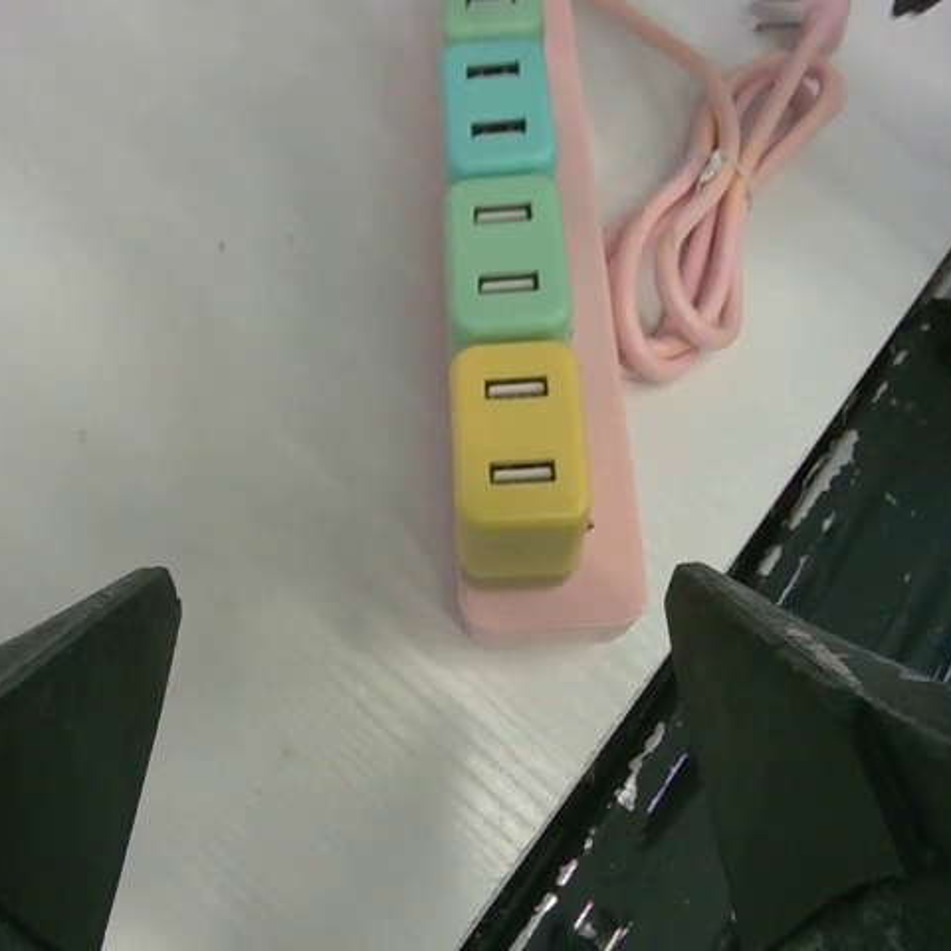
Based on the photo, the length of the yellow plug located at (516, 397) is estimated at 49 mm.
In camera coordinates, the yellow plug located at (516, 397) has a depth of 170 mm.
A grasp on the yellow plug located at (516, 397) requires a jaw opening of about 25 mm.
